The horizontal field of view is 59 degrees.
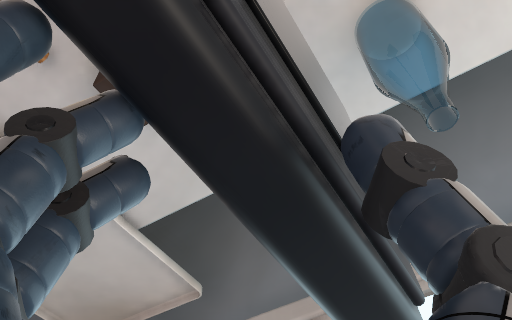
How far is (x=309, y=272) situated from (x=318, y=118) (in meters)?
0.06

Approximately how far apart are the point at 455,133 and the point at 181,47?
119.5 cm

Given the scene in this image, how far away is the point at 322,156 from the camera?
152mm

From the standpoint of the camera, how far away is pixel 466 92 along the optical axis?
1.26m

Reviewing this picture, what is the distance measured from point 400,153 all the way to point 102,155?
0.08m

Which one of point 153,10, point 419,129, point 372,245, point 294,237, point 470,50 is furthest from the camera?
point 419,129

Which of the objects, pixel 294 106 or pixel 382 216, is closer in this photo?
pixel 382 216

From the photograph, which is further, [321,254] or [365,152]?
[321,254]

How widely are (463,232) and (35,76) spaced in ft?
2.46

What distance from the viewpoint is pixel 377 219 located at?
0.12 metres

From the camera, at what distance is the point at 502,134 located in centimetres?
109.8

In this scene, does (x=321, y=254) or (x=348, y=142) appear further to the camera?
(x=321, y=254)

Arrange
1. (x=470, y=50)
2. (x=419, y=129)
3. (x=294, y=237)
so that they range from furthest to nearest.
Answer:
(x=419, y=129) → (x=470, y=50) → (x=294, y=237)

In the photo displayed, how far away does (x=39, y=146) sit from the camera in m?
0.10

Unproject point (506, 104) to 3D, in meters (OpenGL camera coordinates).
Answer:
(0.633, 0.140, -1.154)

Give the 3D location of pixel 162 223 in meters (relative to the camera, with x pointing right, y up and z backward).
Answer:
(-0.335, -0.227, -1.635)

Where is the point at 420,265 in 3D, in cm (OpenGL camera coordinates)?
(3.7, -2.4, -10.3)

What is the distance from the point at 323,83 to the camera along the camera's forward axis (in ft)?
0.77

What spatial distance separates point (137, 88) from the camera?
117mm

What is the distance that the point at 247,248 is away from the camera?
1.31m

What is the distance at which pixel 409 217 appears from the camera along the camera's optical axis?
0.11 metres

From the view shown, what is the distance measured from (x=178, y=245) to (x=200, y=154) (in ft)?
4.64
